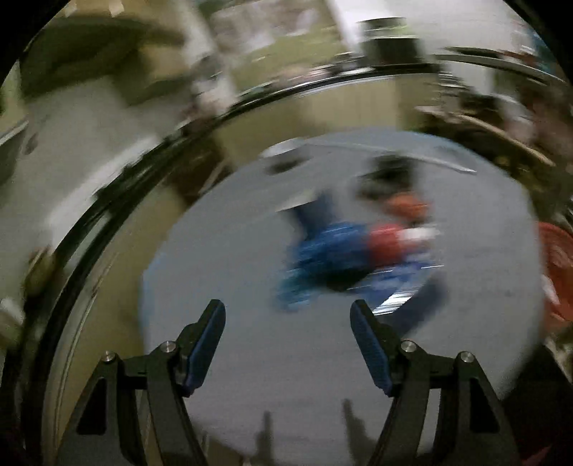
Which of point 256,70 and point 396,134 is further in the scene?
point 256,70

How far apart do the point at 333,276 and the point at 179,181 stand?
63.9cm

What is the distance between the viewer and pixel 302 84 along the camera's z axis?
1159mm

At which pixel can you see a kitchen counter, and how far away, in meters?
(322, 104), 1.231 meters

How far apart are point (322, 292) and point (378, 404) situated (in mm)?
156

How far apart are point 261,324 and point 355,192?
0.296 m

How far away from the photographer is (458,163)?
0.358m

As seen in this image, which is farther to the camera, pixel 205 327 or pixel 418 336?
pixel 418 336

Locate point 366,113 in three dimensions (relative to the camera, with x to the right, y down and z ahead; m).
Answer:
(0.562, -0.923, 1.250)

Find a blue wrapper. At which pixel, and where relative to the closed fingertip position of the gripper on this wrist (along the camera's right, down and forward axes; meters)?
(322, 258), offset (0.044, -0.020, 0.125)

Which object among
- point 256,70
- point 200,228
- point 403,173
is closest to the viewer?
point 403,173

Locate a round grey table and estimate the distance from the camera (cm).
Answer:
(251,358), 24.0 cm

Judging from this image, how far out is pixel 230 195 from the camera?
0.594 metres

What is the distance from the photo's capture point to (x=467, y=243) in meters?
0.234

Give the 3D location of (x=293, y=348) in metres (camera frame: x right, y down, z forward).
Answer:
(0.009, 0.117, 0.234)

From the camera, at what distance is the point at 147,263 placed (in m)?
0.478

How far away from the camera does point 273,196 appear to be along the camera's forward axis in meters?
0.497

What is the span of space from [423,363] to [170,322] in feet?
1.219

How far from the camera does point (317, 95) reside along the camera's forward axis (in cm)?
119.5

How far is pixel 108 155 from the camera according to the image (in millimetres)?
863
